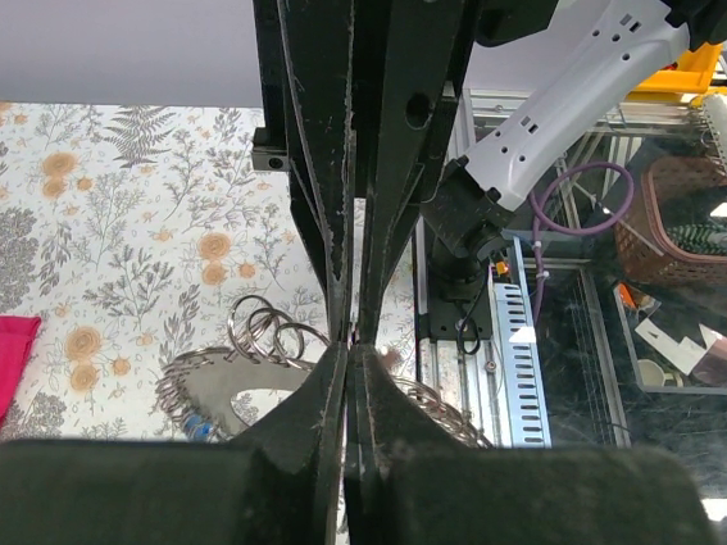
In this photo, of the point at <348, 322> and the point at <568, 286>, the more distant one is the point at <568, 286>.
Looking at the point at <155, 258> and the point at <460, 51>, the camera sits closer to the point at <460, 51>.
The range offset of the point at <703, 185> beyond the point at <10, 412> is 29.1 cm.
